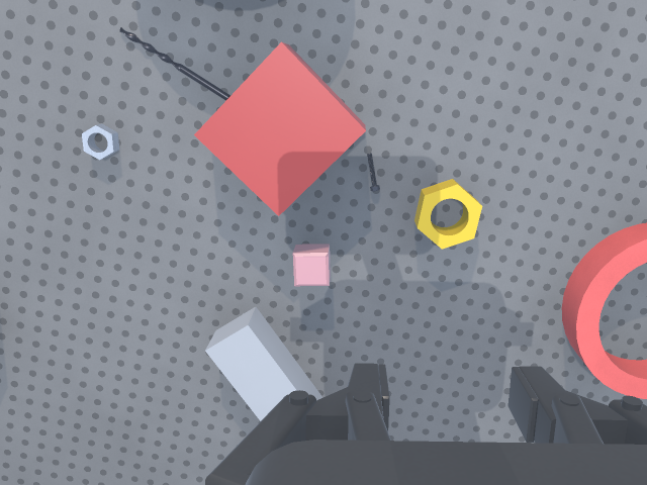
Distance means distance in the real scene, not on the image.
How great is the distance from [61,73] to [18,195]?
0.244 ft

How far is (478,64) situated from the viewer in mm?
301

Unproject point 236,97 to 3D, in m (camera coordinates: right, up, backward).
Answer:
(-0.042, 0.070, -0.282)

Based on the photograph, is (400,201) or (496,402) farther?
(496,402)

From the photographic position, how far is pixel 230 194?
33.0 centimetres

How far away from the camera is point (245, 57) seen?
1.009 ft

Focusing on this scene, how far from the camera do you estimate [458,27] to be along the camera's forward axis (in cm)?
29.7

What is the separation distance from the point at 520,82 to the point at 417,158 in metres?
0.07

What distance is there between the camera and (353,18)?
29.9cm

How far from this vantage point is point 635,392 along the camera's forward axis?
326 millimetres

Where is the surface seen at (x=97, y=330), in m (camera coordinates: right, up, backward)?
(-0.137, -0.054, -0.359)

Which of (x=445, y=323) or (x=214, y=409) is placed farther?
(x=214, y=409)

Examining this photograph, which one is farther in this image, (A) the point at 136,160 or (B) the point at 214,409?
(B) the point at 214,409

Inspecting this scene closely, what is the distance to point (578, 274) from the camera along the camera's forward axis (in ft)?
1.06

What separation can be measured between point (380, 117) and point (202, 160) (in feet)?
0.33

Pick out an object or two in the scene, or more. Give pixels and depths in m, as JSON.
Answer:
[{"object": "nut", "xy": [455, 230], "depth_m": 0.317}, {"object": "block", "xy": [281, 128], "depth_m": 0.285}, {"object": "bolt", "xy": [372, 174], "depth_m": 0.318}, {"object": "cube", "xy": [311, 265], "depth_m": 0.318}]

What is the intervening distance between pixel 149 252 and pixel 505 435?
25.1 centimetres

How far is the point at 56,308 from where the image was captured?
0.36 m
